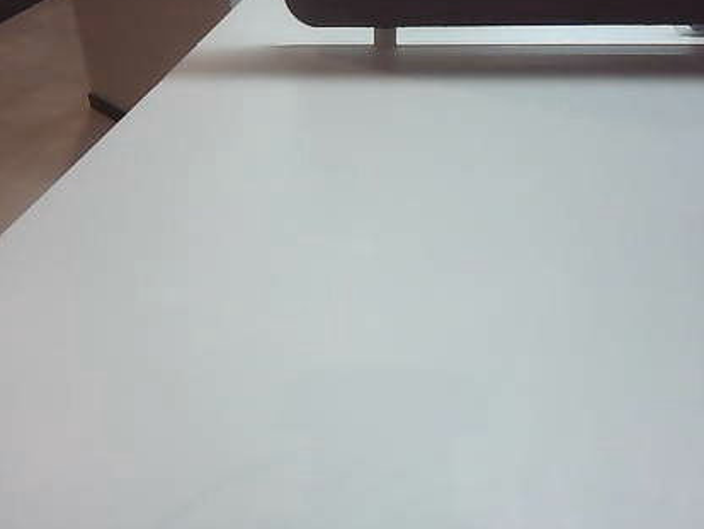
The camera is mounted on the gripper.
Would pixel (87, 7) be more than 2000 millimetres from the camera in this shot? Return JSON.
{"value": true}
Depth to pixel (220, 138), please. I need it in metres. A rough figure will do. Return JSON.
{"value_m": 0.61}
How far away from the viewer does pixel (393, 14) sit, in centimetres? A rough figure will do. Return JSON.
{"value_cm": 77}
